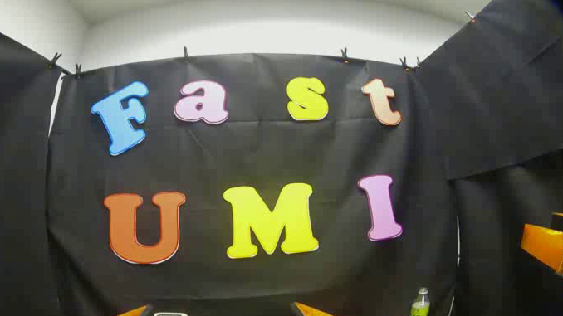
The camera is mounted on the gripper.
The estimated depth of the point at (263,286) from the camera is 34.2 in.
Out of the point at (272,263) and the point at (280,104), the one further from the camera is the point at (280,104).
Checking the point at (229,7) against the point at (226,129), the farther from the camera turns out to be the point at (229,7).
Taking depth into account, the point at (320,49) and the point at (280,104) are 23.1 in apart.
